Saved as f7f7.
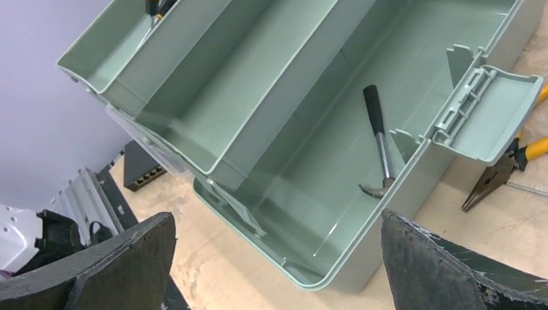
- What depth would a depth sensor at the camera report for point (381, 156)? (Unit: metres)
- 0.450 m
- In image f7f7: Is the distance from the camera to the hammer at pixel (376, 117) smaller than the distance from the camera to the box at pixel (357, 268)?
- nope
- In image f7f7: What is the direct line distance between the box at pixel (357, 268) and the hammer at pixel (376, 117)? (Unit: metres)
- 0.208 m
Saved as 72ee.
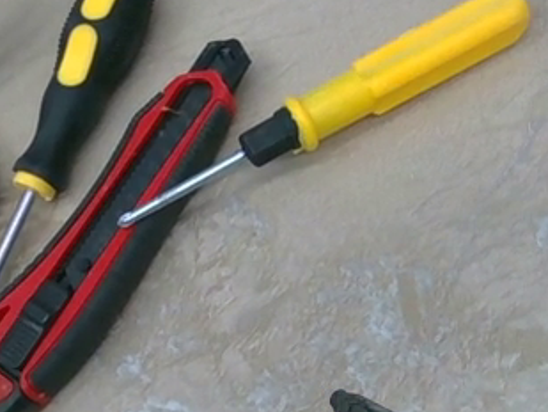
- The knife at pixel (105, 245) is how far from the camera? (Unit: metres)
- 0.264 m
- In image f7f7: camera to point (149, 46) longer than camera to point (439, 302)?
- yep
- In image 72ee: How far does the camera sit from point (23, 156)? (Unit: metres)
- 0.281 m
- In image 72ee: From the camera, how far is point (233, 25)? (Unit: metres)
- 0.310 m
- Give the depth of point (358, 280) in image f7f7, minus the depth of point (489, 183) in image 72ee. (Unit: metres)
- 0.106 m
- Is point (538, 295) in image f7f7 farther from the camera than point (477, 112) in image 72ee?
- nope
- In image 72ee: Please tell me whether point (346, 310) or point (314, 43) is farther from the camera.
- point (314, 43)
